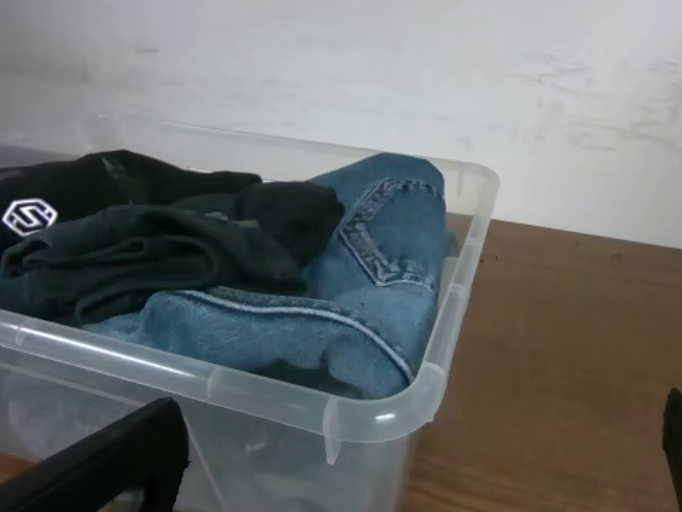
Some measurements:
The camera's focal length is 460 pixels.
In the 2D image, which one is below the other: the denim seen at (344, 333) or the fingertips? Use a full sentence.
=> In the 2D image, the fingertips are below the denim seen at (344, 333).
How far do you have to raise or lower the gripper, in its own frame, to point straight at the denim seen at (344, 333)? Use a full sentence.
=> For the arm to point straight at the denim seen at (344, 333), its up/down shift in the gripper's own frame is 0.025m down.
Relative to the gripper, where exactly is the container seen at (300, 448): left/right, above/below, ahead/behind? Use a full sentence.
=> Using the gripper's own axes, the move from the fingertips to the container seen at (300, 448) is 0.040m to the left, 0.070m down and 0.057m forward.
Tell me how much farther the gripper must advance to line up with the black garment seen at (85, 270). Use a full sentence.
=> The remaining forward travel before the fingers are even with the black garment seen at (85, 270) is 0.092m.
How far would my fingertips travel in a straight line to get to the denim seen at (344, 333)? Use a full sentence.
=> Measured at the fingertips, my distance to the denim seen at (344, 333) is 0.077m.
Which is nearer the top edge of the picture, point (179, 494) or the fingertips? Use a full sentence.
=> The fingertips are closer to the top edge than point (179, 494).
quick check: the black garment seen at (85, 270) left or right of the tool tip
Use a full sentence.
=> The lateral correction needed for the black garment seen at (85, 270) is to the left.
